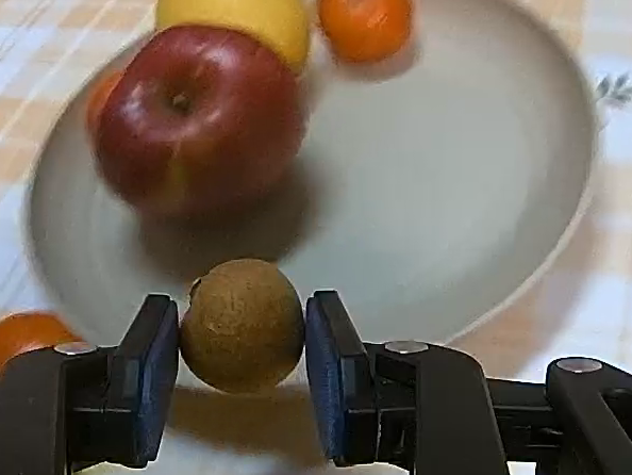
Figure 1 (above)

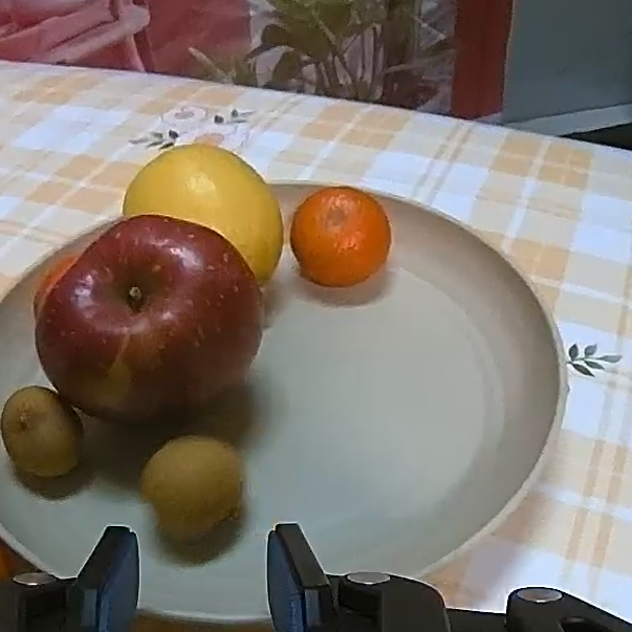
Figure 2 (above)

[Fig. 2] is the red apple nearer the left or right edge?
left
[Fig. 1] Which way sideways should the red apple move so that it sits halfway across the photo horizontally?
right
